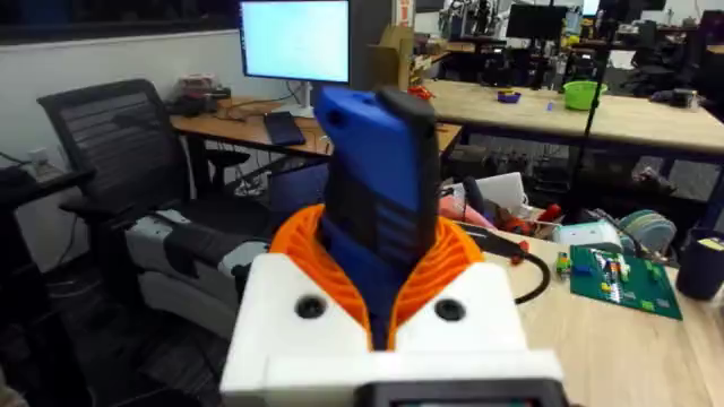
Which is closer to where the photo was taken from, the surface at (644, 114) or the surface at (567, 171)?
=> the surface at (644, 114)
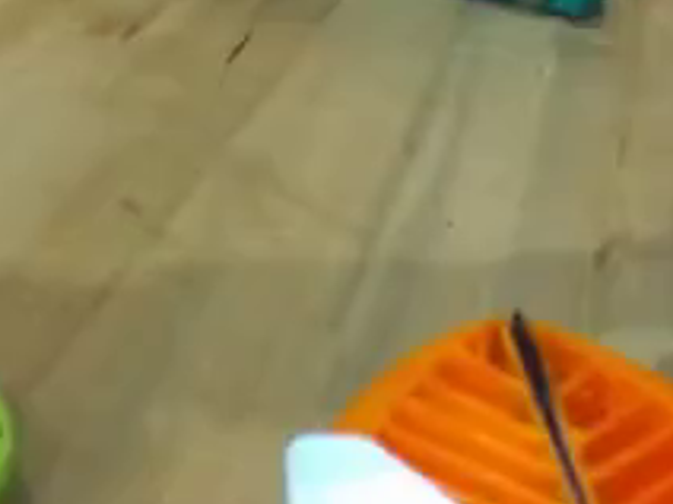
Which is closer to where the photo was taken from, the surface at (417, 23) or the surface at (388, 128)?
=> the surface at (388, 128)
